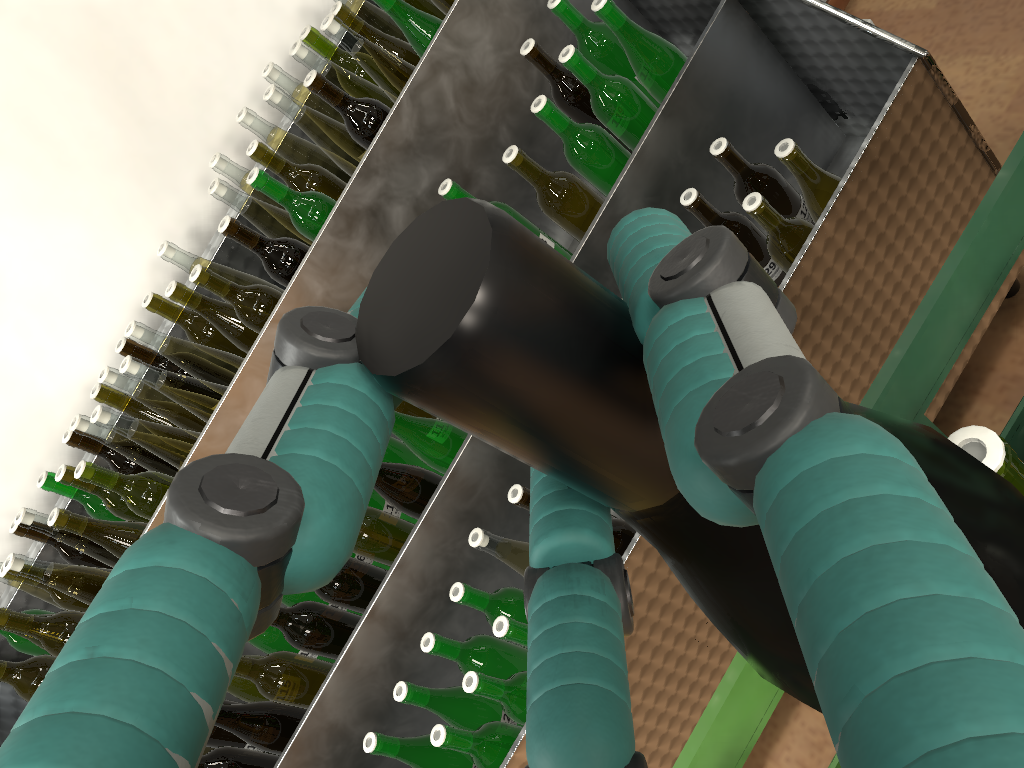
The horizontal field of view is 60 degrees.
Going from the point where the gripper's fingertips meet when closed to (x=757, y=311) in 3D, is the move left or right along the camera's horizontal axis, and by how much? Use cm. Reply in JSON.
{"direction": "right", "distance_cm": 2.6}

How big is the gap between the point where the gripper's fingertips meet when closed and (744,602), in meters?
0.06

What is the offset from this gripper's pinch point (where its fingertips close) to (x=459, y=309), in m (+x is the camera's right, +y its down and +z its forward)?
(-0.012, -0.006, -0.049)

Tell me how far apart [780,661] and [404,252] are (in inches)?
4.80

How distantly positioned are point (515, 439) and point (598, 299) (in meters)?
0.03

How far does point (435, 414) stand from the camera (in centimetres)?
13.2

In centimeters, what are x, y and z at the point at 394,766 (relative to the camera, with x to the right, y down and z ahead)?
(-18.8, 61.3, 141.4)

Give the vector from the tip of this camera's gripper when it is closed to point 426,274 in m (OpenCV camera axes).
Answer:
(-0.017, -0.012, -0.040)

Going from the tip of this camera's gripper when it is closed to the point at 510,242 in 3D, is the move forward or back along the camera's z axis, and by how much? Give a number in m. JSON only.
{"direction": "back", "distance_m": 0.047}

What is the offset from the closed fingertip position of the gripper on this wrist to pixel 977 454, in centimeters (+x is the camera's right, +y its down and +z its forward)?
(22.1, 3.8, 26.1)

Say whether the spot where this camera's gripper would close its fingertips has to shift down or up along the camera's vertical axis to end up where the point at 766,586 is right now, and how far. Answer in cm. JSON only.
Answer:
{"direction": "down", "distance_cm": 4.3}

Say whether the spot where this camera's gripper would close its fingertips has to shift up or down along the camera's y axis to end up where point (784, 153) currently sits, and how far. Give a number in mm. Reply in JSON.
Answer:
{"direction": "up", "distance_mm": 306}

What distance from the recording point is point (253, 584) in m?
0.10

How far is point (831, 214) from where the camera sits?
1.21 m

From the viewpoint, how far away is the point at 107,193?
4.789ft

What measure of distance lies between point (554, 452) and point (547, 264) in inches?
1.19

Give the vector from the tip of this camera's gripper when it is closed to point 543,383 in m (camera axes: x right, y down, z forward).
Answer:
(-0.001, 0.004, -0.041)

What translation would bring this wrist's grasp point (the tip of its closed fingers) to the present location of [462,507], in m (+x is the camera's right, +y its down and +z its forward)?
(-0.080, 0.190, 1.162)

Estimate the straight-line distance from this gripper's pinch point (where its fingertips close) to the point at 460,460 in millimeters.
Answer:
1143

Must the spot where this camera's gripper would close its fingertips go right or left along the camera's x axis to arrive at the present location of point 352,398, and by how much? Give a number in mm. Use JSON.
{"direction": "left", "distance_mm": 27}
